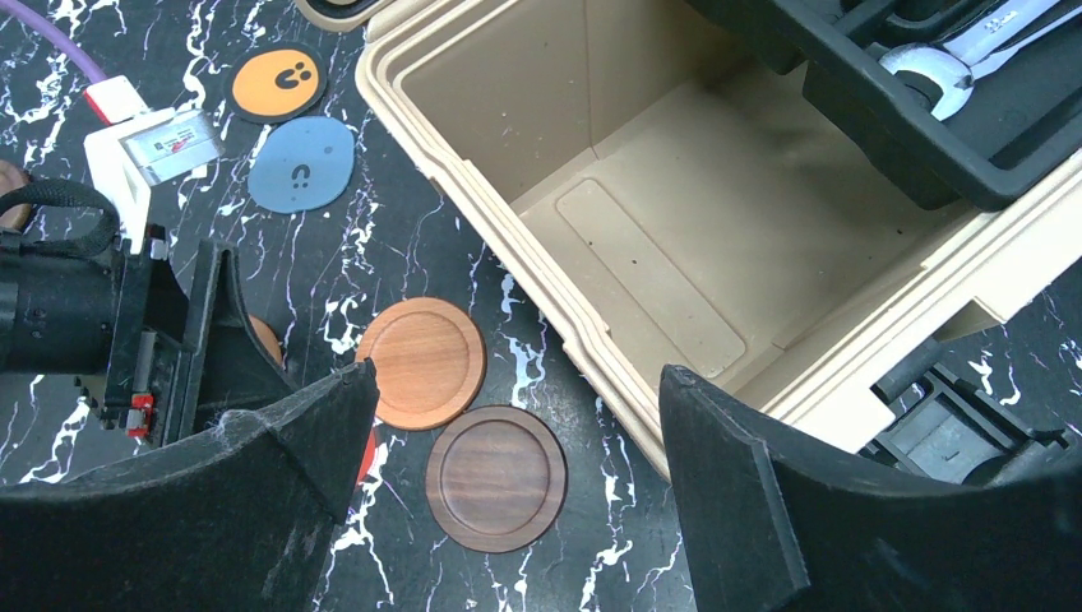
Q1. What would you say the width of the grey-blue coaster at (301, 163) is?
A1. About 8.3 cm across.

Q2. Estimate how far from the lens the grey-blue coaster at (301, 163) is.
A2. About 43.2 cm.

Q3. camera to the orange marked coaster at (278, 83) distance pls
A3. Estimated at 45.6 cm.

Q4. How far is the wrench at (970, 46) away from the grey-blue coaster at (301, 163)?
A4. Just about 42.7 cm.

